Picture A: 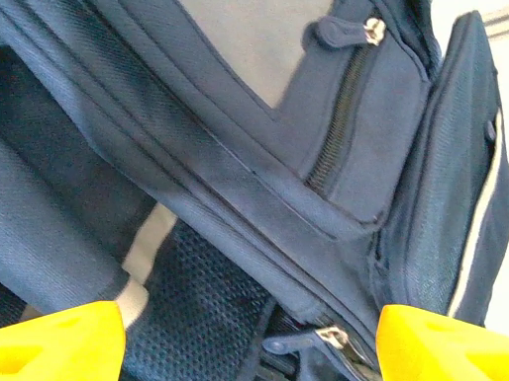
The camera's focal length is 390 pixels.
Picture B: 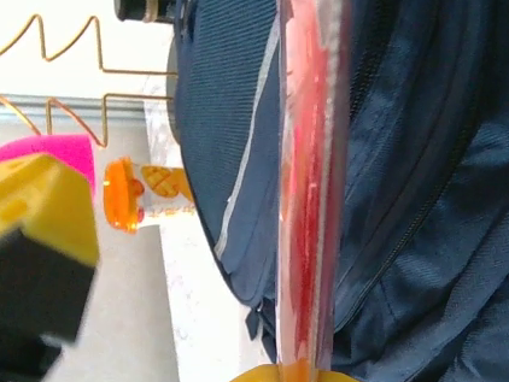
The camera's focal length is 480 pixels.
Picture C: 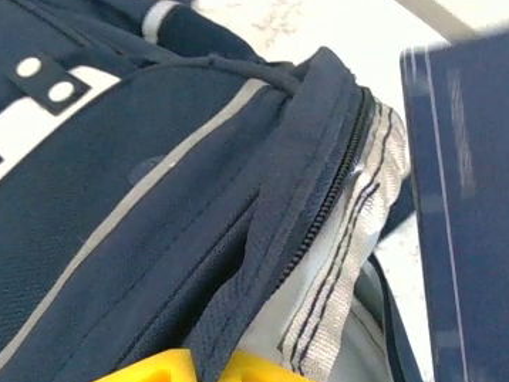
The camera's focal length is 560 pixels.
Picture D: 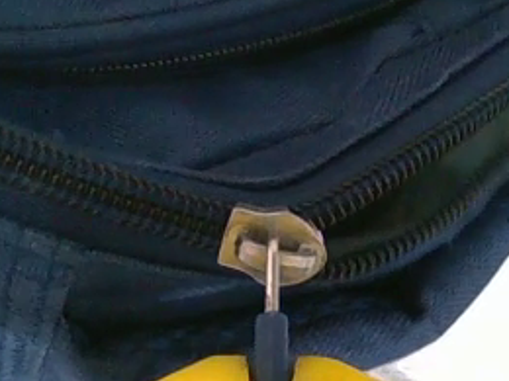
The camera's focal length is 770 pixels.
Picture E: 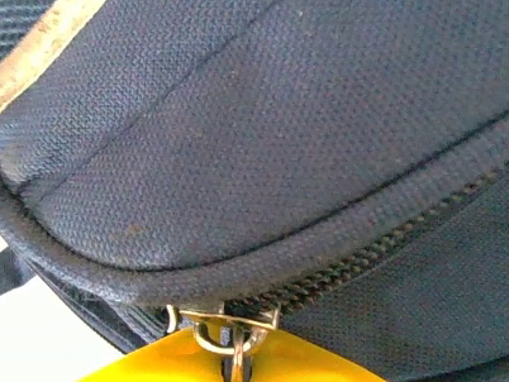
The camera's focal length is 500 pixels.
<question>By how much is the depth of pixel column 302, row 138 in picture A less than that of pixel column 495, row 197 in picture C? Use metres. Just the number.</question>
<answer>0.056</answer>
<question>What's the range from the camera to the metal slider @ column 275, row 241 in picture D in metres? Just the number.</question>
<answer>0.092</answer>
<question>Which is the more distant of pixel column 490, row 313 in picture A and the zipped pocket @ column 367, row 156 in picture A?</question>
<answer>pixel column 490, row 313 in picture A</answer>
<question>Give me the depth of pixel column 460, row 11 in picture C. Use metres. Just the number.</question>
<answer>0.540</answer>
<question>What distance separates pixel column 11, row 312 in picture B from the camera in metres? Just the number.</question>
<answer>0.172</answer>
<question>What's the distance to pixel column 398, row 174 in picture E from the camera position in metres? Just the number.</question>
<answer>0.068</answer>
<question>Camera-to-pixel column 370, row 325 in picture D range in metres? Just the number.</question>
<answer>0.121</answer>
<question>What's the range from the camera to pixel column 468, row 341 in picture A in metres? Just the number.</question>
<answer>0.071</answer>
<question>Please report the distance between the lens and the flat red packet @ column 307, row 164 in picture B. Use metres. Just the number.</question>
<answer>0.069</answer>
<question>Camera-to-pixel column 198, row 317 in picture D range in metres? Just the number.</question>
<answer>0.111</answer>
